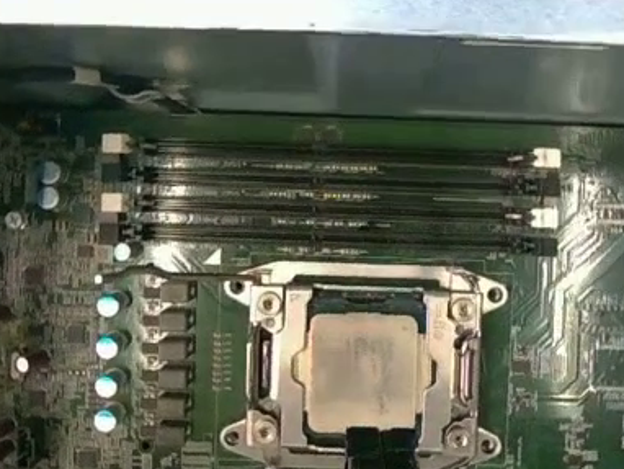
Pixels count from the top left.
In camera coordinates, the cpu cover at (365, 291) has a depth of 9.2 in.
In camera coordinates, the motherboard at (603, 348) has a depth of 9.3 in.
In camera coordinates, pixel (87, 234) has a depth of 9.4 in.
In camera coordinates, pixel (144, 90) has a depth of 8.3 in.
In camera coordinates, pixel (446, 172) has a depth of 9.1 in.
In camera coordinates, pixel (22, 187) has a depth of 9.4 in.
